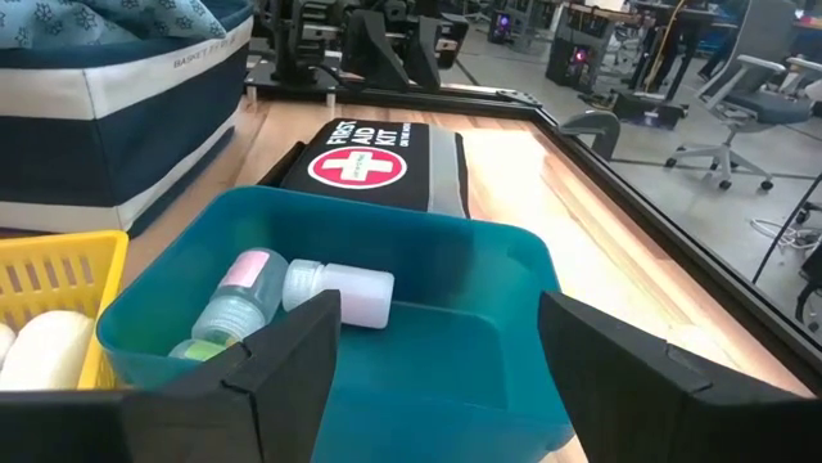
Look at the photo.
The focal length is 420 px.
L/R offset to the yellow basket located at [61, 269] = left: 18 centimeters
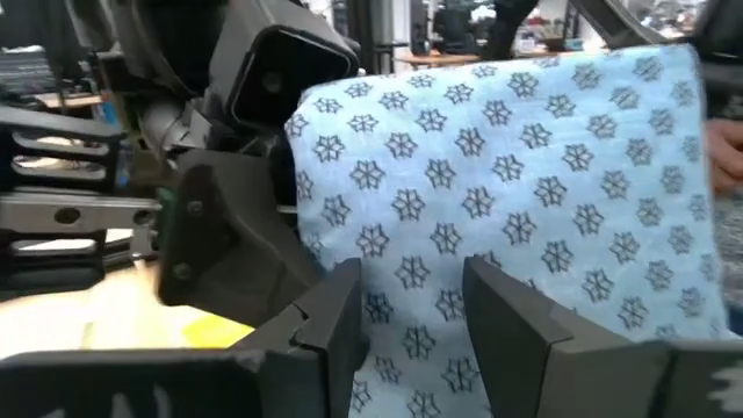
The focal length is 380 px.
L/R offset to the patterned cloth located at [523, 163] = right: 4 centimeters
